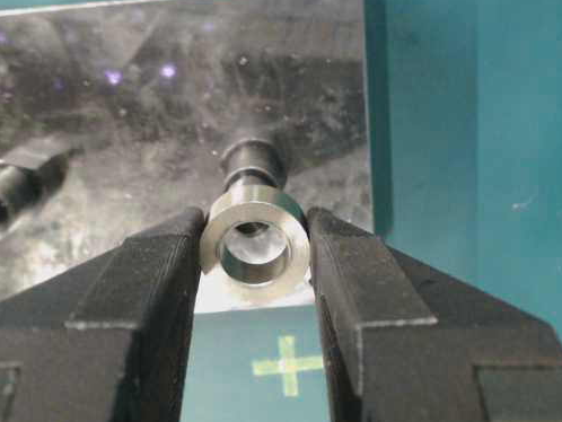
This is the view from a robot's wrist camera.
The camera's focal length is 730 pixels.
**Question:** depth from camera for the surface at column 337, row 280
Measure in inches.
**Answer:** 4.6 inches

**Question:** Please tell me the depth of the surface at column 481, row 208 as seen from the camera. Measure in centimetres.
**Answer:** 25.6 centimetres

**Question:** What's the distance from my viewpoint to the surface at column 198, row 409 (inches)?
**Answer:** 11.0 inches

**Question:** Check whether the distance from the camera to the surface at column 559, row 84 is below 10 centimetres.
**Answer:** no

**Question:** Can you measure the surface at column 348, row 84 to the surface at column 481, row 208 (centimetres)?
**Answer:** 7.3 centimetres

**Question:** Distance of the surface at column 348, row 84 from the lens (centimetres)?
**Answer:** 21.6 centimetres

